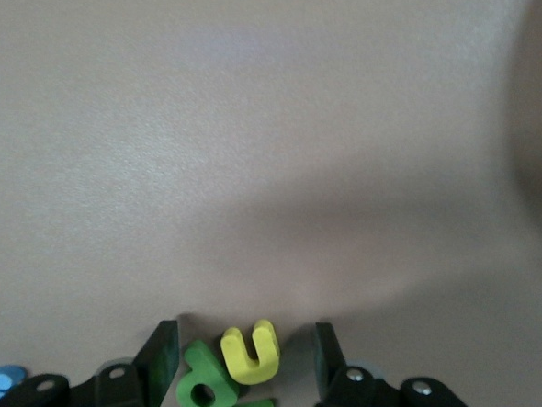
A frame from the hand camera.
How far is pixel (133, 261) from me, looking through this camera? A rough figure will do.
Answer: 16cm.
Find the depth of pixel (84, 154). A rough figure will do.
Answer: 16cm.
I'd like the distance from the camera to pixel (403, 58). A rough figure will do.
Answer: 15cm.
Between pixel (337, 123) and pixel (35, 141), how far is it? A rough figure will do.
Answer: 14cm.
